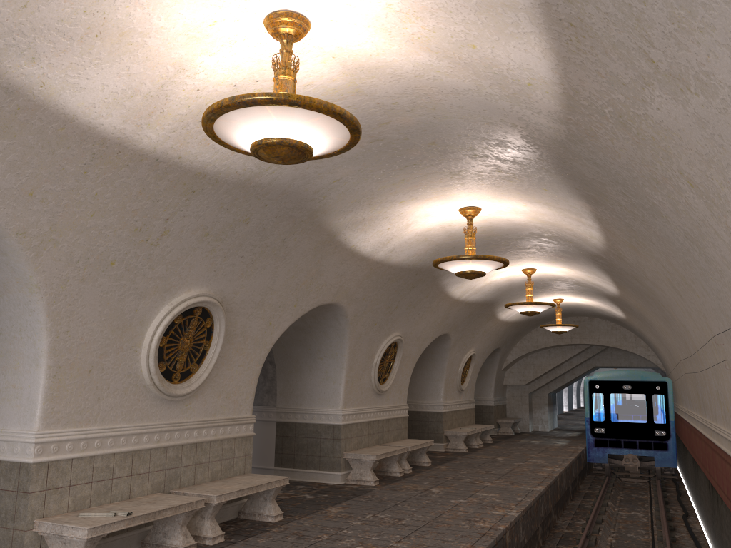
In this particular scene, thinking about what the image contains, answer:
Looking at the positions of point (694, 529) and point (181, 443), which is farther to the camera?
point (694, 529)

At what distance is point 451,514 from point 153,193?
5617 millimetres

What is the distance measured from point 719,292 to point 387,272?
581 centimetres

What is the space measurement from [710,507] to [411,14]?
34.9ft

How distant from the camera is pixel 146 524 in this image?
21.3ft

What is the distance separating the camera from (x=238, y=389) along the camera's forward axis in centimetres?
801

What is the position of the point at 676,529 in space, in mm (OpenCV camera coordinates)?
(6046, 4963, 12311)

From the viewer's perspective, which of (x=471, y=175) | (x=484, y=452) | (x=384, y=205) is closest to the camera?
(x=471, y=175)

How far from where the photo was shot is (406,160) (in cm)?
666

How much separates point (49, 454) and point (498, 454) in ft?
39.2

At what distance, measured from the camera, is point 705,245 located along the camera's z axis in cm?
430

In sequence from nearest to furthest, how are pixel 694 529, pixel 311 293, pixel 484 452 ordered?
pixel 311 293, pixel 694 529, pixel 484 452

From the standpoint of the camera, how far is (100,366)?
5953mm

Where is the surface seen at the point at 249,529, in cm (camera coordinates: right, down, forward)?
(-133, 293, 725)

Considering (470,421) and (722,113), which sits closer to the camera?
(722,113)

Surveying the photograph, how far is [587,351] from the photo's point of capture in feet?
74.6

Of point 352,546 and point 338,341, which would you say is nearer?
point 352,546

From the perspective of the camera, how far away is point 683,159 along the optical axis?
3420mm

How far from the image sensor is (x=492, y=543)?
6.94 meters

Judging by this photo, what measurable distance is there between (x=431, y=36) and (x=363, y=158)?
98.3 inches

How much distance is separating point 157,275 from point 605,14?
4.79 m

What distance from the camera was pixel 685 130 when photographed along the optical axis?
3.07 meters

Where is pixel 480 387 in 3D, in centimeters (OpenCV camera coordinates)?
(398, 393, 2184)
